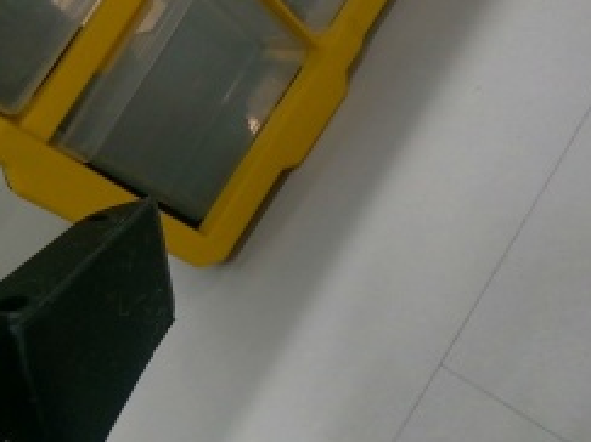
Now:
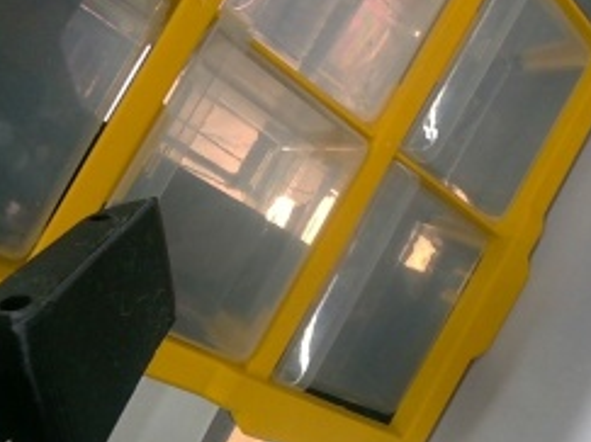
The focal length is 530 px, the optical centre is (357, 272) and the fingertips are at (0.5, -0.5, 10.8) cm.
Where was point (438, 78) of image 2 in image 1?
out of view
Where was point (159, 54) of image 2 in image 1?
out of view
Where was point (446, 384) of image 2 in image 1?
[254, 191]
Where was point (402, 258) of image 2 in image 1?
[205, 56]
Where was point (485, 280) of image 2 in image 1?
[298, 90]
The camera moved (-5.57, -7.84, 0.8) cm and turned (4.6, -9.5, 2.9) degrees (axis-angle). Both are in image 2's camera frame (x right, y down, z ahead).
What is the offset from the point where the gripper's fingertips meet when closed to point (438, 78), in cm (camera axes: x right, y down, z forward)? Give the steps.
Match in image 1: out of view, so can't triangulate
Depth by eye ≈ 24.4 cm
Right of the camera = (x - centre x) * depth / focal length = (438 - 357) * 24.4 / 530 = 3.7 cm
Down from the camera = (y - centre y) * depth / focal length = (78 - 272) * 24.4 / 530 = -8.9 cm
From the fingertips = (right, down, depth) - fingertips = (3.7, -8.9, 24.4) - (0.5, -0.5, 10.8) = (3.2, -8.4, 13.6) cm
Between the fingers? no
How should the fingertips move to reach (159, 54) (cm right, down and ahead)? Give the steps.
Match in image 1: out of view, so can't triangulate
Depth by eye ≈ 19.0 cm
Right of the camera = (x - centre x) * depth / focal length = (159 - 357) * 19.0 / 530 = -7.1 cm
Down from the camera = (y - centre y) * depth / focal length = (54 - 272) * 19.0 / 530 = -7.8 cm
From the fingertips = (right, down, depth) - fingertips = (-7.1, -7.8, 19.0) - (0.5, -0.5, 10.8) = (-7.6, -7.3, 8.2) cm
Between the fingers? no
